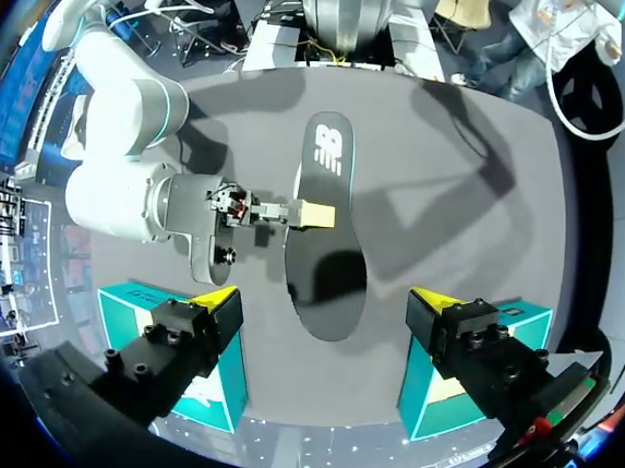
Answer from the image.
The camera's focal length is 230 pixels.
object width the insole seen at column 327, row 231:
68 mm
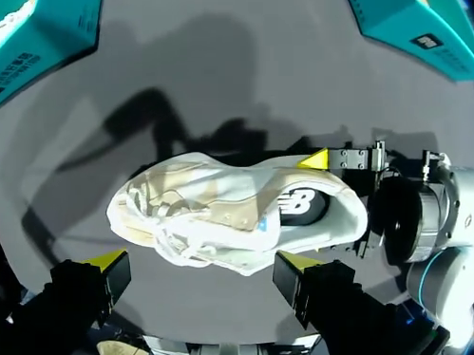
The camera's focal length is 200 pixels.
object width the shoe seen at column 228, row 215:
95 mm
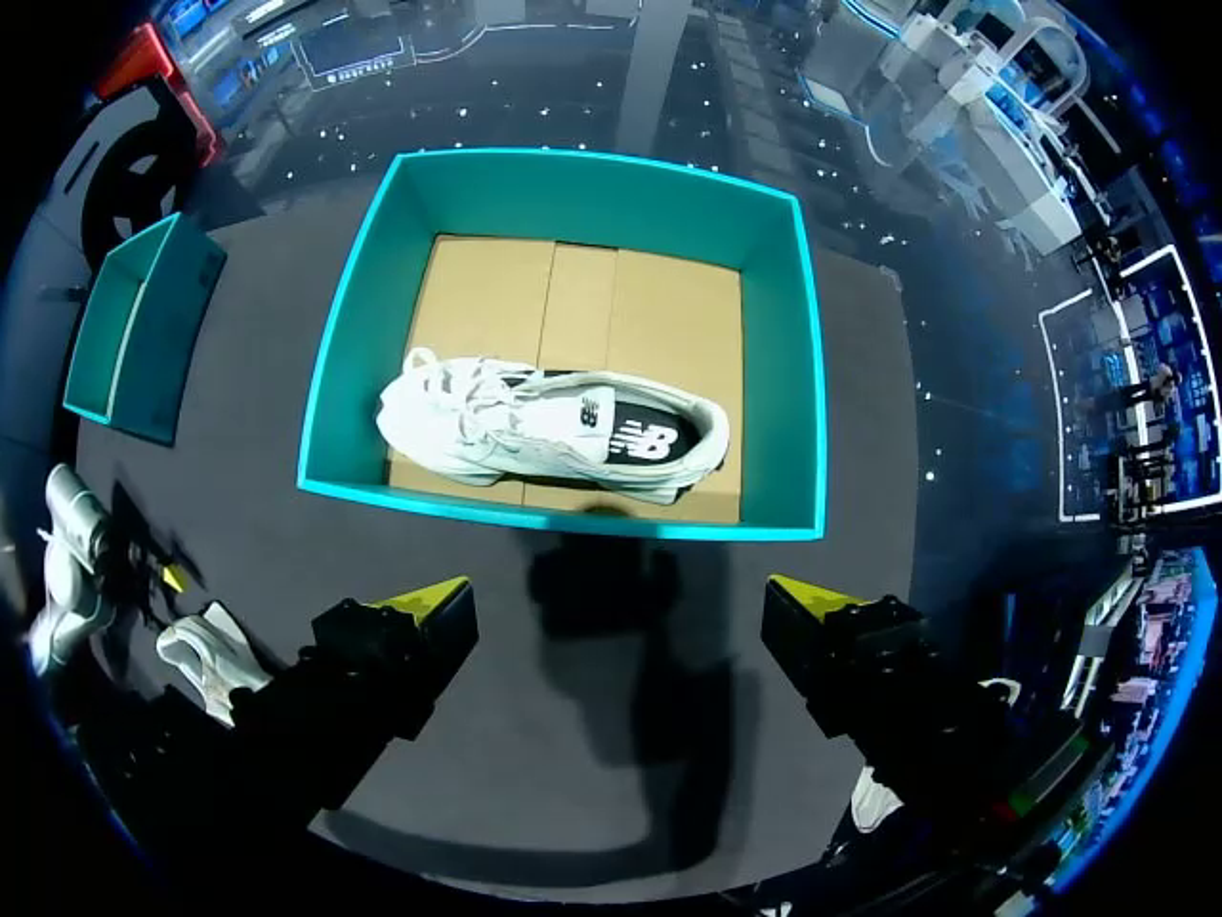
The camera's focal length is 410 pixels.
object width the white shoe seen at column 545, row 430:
76 mm
